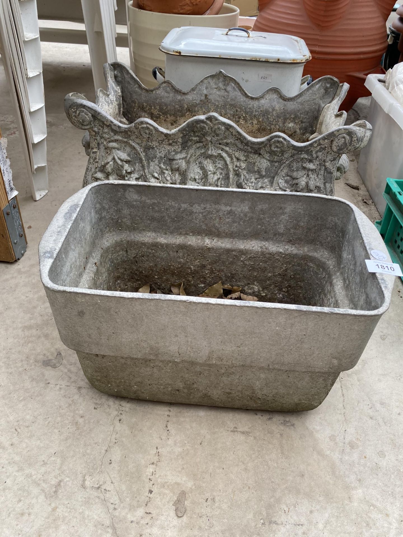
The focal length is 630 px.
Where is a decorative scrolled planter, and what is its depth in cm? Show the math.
Position in the image: (217, 133)
Edge pixels: (71, 122), (366, 141)
Apparent size = √((366 - 71)² + (141 - 122)²) = 296 px
Physical size ≈ 55.6 cm
Distance from the camera = focal length × physical size / apparent size = 630 × 55.6 / 296 = 118.3 cm
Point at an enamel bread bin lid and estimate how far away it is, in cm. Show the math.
Position in the image: (236, 44)
Edge pixels: (164, 39), (309, 51)
Apparent size = √((309 - 164)² + (51 - 39)²) = 145 px
Physical size ≈ 29.6 cm
Distance from the camera = focal length × physical size / apparent size = 630 × 29.6 / 145 = 128.6 cm
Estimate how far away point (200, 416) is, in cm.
98.5
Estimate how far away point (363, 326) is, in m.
0.825
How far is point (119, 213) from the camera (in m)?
1.050
